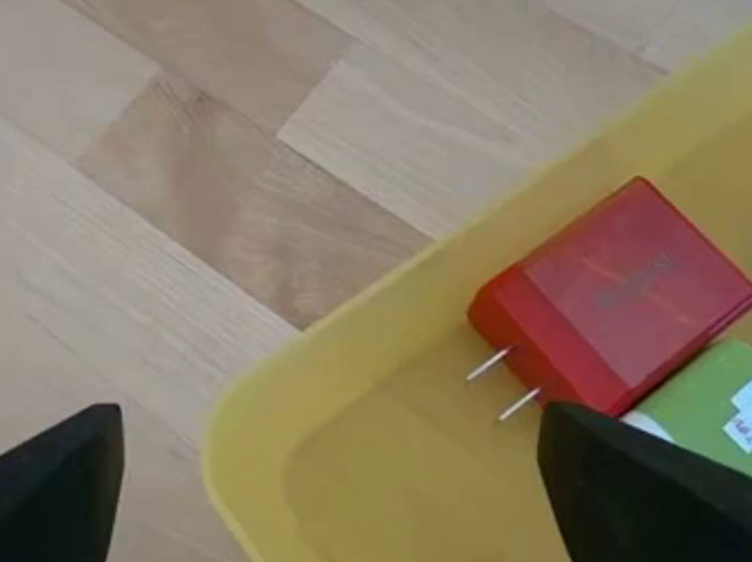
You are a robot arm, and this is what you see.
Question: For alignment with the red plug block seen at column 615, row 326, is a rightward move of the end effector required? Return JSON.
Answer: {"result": true}

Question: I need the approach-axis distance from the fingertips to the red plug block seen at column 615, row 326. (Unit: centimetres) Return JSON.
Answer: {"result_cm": 7.3}

